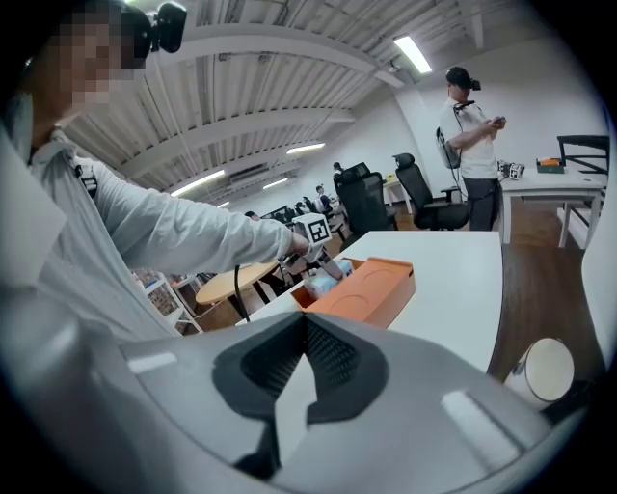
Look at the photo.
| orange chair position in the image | not in the image |
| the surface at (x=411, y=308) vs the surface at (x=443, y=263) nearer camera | surface at (x=411, y=308) |
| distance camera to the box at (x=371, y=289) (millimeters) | 300 |
